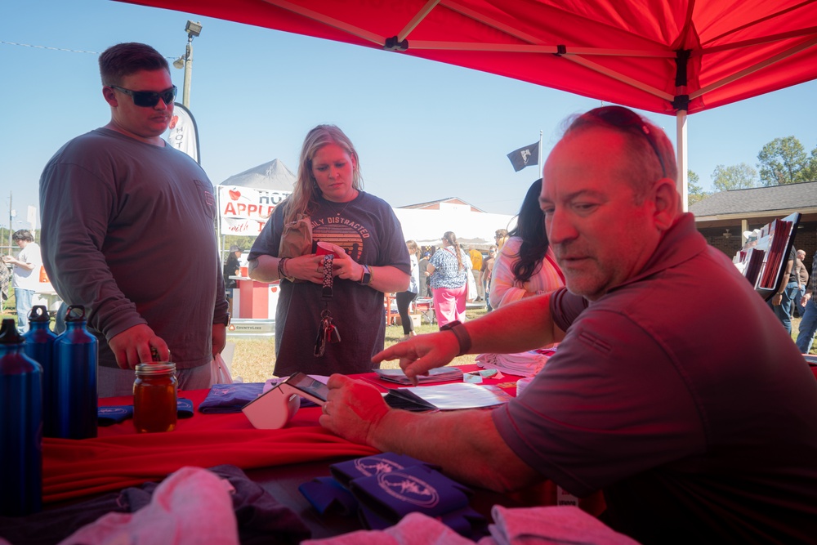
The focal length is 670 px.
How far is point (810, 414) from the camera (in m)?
0.99
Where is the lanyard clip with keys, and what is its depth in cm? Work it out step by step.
Position in the image: (325, 315)
Edge pixels: (323, 355), (328, 254)
Size in the image = √((328 − 323)² + (355 − 254)²) = 101 px
Physical size ≈ 29.9 cm
Depth = focal length × physical size / size in the image = 670 × 29.9 / 101 = 198.3 cm
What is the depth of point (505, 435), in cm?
98.4
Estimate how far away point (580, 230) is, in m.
1.09
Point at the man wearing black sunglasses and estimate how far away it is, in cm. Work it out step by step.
Position in the image: (136, 232)
Edge pixels: (111, 48), (180, 386)
Size in the image = √((180 − 111)² + (386 − 48)²) = 345 px
Physical size ≈ 90.2 cm
Depth = focal length × physical size / size in the image = 670 × 90.2 / 345 = 175.2 cm
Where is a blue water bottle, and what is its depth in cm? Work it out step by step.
Position in the image: (44, 359)
Edge pixels: (37, 305), (52, 435)
Size in the image = √((52 − 37)² + (435 − 305)²) = 131 px
Physical size ≈ 22.5 cm
Depth = focal length × physical size / size in the image = 670 × 22.5 / 131 = 115.1 cm
